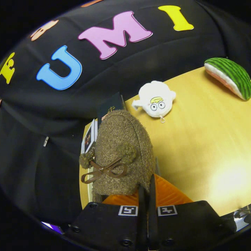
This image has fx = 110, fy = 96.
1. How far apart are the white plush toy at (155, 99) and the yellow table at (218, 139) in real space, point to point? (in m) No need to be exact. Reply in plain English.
Going straight from the white plush toy at (155, 99) to the yellow table at (218, 139) covers 0.30 m.
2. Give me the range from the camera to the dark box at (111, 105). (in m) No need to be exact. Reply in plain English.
Relative to the camera, the dark box at (111, 105) sits at a depth of 0.59 m.
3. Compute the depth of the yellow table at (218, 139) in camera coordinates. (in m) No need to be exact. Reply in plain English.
The distance from the camera to the yellow table at (218, 139) is 0.28 m.
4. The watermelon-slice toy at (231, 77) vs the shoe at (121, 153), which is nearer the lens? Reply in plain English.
Between the shoe at (121, 153) and the watermelon-slice toy at (231, 77), the nearer to the camera turns out to be the shoe.
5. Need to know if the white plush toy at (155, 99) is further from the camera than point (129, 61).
no
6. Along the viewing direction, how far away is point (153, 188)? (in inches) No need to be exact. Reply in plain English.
The range from the camera to point (153, 188) is 4 in.
